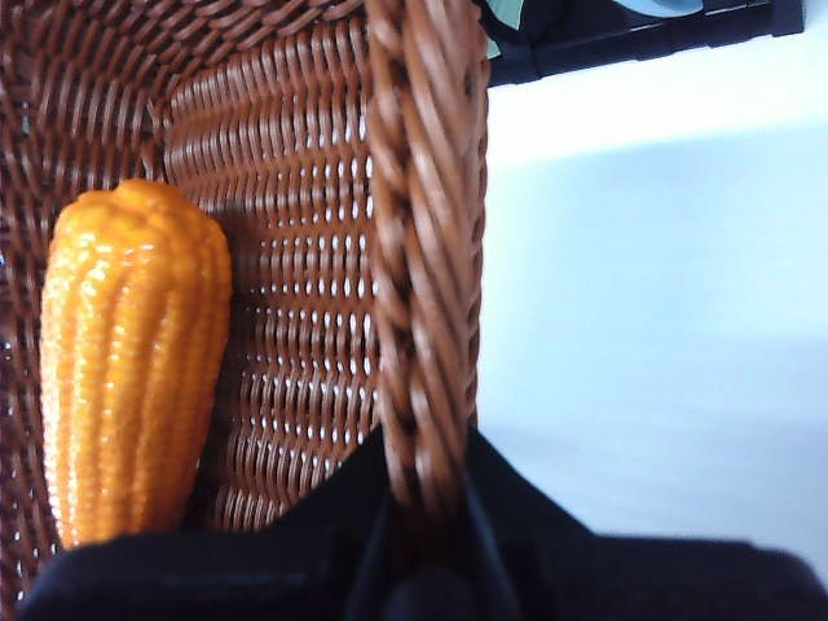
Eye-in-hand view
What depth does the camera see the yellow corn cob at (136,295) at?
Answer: 6.7 in
